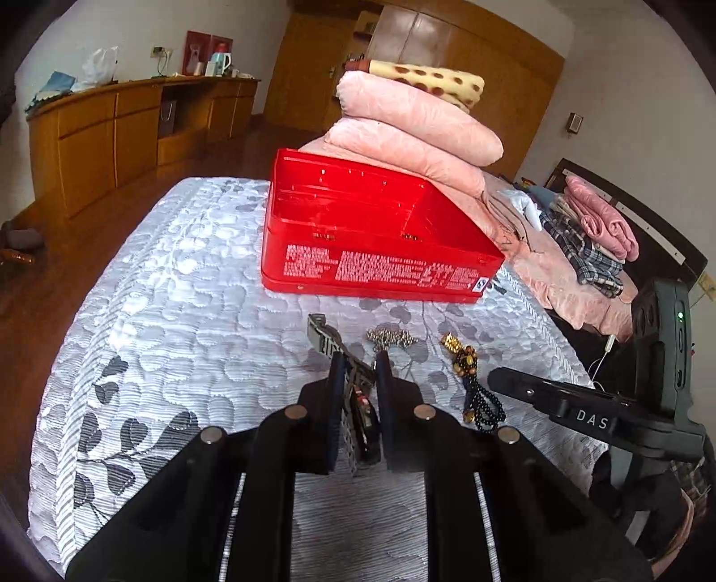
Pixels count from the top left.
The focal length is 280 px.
| proximity winner the surface at x=246, y=444 vs the red tin at x=380, y=264 | the surface at x=246, y=444 |
| the surface at x=249, y=323 range from camera | 0.195 m |
| farther object (the surface at x=483, y=405 | the surface at x=543, y=219) | the surface at x=543, y=219 |
